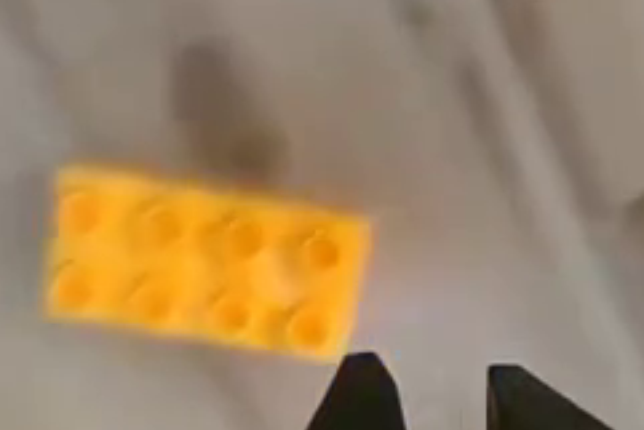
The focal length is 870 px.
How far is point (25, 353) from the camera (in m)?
0.200
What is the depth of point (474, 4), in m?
0.190
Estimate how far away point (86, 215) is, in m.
0.178
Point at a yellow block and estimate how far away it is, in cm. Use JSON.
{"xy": [183, 260], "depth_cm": 18.1}
